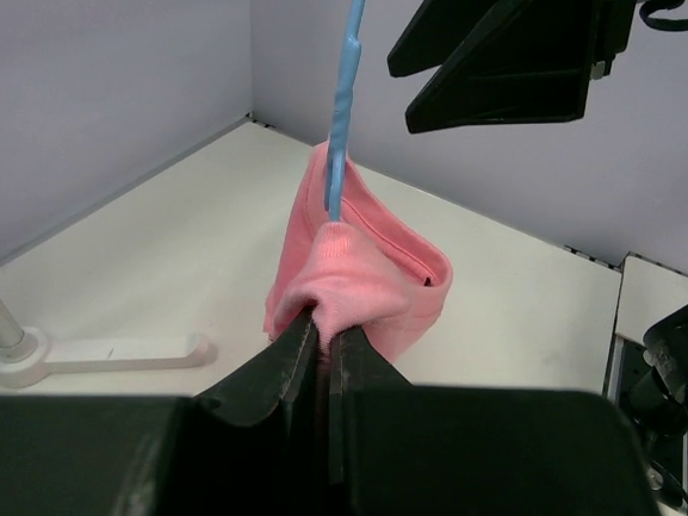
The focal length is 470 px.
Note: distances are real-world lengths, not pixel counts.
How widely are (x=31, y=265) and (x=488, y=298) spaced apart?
23.35 inches

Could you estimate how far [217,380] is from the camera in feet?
1.62

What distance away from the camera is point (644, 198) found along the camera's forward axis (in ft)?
2.23

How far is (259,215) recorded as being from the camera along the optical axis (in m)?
0.70

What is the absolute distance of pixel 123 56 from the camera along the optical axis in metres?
0.64

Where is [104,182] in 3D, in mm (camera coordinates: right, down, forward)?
(-362, -113, 699)

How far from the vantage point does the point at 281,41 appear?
831mm

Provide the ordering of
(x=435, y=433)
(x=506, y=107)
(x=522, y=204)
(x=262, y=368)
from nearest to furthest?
(x=435, y=433), (x=262, y=368), (x=506, y=107), (x=522, y=204)

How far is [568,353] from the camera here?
0.58 meters

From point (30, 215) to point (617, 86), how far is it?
0.80 metres

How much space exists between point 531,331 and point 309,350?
1.821ft

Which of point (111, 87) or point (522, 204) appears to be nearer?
point (111, 87)

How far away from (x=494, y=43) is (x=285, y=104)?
2.474ft

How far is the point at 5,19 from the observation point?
497mm

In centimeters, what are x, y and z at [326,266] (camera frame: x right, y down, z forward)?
(-0.5, 0.2, 13.7)

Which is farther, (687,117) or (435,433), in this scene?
(687,117)

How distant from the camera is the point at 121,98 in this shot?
0.67 metres

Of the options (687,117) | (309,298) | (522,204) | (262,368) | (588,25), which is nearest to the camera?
(262,368)

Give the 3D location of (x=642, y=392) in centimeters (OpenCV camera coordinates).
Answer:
(32.0, 14.4, 49.3)

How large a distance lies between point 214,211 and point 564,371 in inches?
20.62

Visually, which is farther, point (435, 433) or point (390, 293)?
point (390, 293)

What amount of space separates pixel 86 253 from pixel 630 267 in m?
0.78

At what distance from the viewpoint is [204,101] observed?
82.0cm
